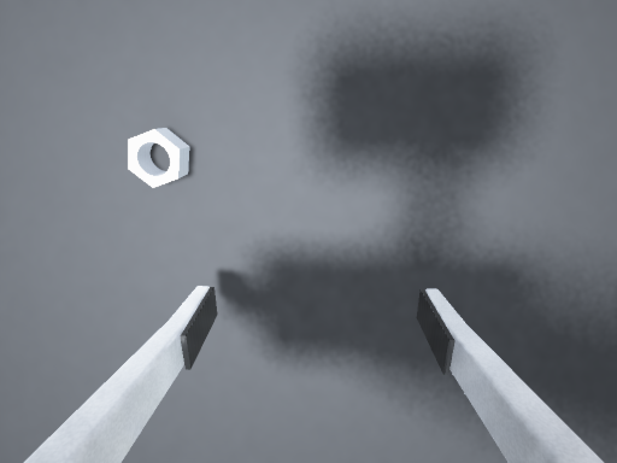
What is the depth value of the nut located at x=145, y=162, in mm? I'd say 131 millimeters.
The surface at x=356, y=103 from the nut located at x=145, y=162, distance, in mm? It's about 85 millimeters.
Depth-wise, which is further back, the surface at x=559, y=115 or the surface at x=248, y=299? The surface at x=248, y=299 is the farther one.
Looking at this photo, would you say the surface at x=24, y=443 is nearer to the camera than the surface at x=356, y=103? no
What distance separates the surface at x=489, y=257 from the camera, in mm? I'd say 144 millimeters.
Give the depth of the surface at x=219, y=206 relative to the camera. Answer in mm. About 142 millimeters from the camera.
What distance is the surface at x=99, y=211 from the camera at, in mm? 145 millimeters from the camera.
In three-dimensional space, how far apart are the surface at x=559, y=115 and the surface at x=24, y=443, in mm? That's roughly 319 millimeters.
